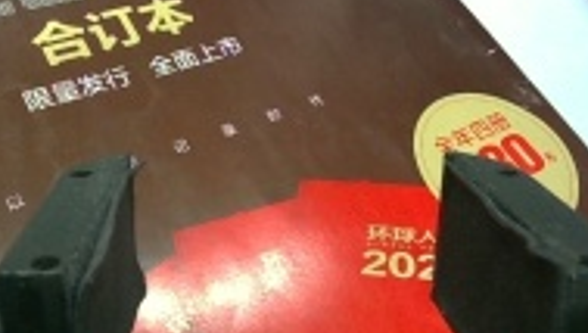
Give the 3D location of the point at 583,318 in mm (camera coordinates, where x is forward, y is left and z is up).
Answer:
(74, -30, -16)

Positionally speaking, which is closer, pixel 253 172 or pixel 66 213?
pixel 66 213

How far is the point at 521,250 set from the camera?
80 millimetres

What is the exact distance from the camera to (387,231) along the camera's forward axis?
0.159 meters

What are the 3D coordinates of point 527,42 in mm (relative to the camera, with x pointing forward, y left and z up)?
(211, -70, 38)

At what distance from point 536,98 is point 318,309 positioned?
0.313 feet

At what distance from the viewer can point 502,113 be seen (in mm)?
189

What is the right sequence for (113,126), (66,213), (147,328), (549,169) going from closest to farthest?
1. (66,213)
2. (147,328)
3. (113,126)
4. (549,169)

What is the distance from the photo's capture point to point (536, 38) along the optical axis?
213mm

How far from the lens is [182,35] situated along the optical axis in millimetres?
172

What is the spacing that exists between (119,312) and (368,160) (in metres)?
0.093

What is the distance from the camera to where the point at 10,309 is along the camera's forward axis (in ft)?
0.222

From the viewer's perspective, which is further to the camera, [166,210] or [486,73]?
[486,73]

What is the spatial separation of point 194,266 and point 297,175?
0.034 metres

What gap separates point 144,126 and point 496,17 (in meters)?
0.119

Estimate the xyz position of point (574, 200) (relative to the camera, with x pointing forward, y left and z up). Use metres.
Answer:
(0.179, -0.071, -0.009)

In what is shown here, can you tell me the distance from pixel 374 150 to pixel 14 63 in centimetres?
9.0

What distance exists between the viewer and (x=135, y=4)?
6.80 inches

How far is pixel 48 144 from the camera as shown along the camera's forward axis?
145 millimetres

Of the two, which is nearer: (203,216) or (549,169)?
(203,216)

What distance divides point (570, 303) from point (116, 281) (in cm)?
5.3

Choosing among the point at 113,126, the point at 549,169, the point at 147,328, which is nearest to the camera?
the point at 147,328

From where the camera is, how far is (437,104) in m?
0.184
